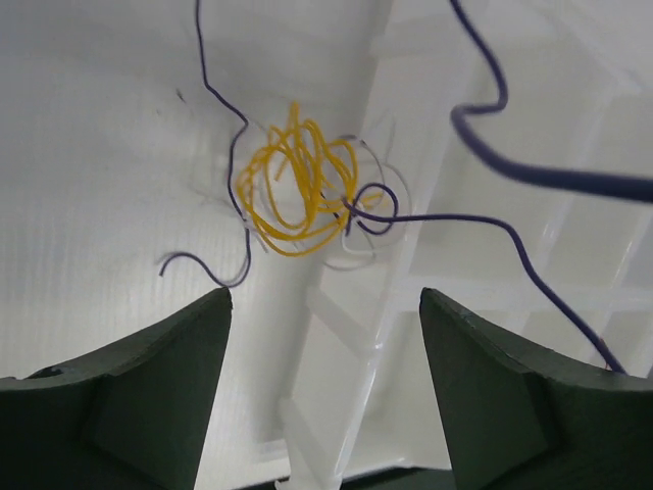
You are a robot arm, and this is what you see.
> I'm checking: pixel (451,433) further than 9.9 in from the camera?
no
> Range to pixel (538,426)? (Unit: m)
0.07 m
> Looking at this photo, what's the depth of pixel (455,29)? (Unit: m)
0.18 m
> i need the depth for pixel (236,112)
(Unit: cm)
21 cm
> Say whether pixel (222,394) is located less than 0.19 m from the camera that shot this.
no
